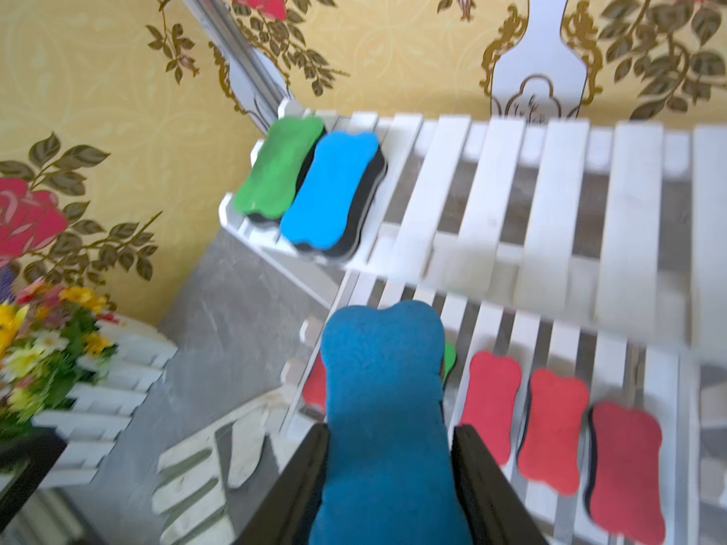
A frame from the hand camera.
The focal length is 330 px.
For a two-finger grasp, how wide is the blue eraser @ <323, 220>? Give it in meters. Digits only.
0.040

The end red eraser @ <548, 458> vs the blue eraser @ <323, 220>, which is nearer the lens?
blue eraser

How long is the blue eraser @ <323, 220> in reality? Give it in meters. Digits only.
0.070

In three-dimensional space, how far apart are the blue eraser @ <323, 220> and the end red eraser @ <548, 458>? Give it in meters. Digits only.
0.207

